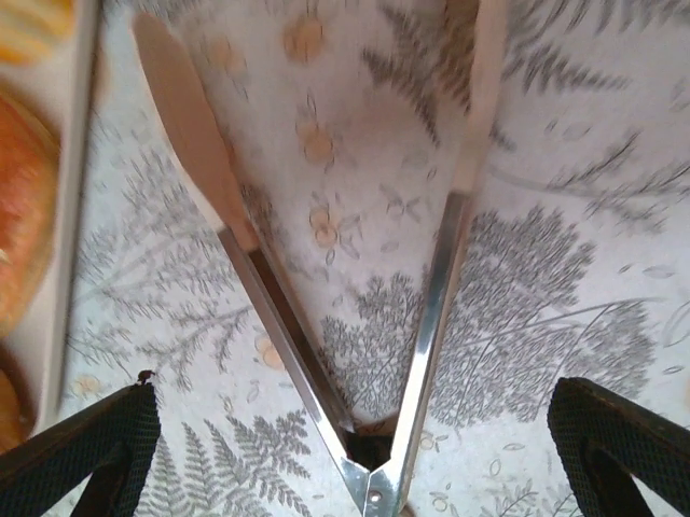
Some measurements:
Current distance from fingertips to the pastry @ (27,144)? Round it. My estimate: 19 centimeters.
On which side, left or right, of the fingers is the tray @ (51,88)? Left, no doubt.
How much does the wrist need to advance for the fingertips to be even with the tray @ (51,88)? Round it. Roughly 14 centimeters ahead of the tips.
